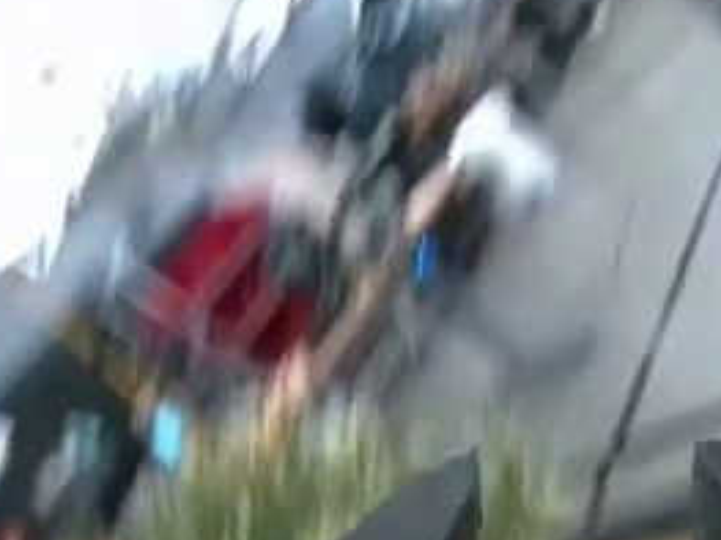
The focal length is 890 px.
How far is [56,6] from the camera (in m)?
3.891

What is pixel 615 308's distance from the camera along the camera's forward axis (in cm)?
309.1

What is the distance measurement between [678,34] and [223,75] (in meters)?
2.339

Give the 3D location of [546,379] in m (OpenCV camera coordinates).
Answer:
(0.684, 0.401, 3.165)

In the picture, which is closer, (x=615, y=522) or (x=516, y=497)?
(x=516, y=497)

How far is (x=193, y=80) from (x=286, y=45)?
0.469 meters

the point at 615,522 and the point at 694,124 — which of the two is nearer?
the point at 615,522

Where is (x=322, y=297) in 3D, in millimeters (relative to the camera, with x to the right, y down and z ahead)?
(-145, 119, 3750)

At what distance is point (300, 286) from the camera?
3837 millimetres

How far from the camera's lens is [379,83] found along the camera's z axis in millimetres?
4363

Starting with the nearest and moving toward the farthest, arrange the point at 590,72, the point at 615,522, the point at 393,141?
the point at 615,522
the point at 393,141
the point at 590,72

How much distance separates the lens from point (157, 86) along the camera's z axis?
4031mm

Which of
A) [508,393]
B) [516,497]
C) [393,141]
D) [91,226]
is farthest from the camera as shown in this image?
[393,141]

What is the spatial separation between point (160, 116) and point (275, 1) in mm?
765

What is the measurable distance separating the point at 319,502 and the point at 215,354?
3.500 metres

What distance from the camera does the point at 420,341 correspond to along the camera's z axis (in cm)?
358.1

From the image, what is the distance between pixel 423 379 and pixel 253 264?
0.869 m

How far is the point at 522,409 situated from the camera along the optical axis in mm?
3191

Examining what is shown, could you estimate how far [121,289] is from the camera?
3792mm

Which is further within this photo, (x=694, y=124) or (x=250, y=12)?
(x=250, y=12)

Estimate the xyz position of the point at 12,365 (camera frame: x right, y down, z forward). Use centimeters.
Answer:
(-134.7, 38.6, 369.4)

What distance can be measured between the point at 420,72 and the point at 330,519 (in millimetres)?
4292

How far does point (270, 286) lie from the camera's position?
382.3cm
